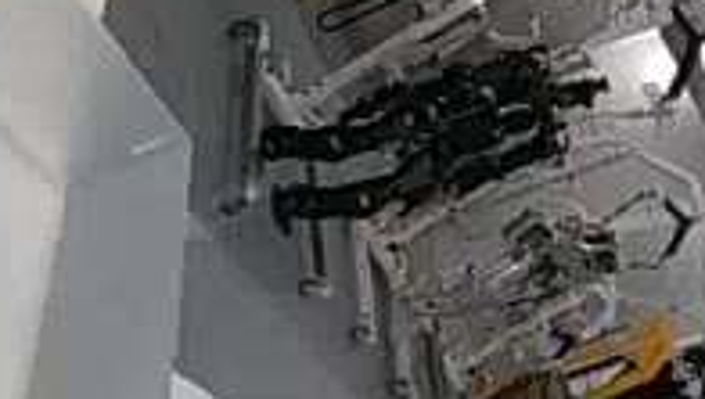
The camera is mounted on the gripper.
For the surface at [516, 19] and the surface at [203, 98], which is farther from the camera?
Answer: The surface at [516, 19].
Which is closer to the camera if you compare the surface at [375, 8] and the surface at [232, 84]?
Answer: The surface at [232, 84].
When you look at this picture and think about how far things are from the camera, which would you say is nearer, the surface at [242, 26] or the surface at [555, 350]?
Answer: The surface at [242, 26].
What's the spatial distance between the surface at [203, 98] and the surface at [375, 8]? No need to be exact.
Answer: Around 1.9 metres.
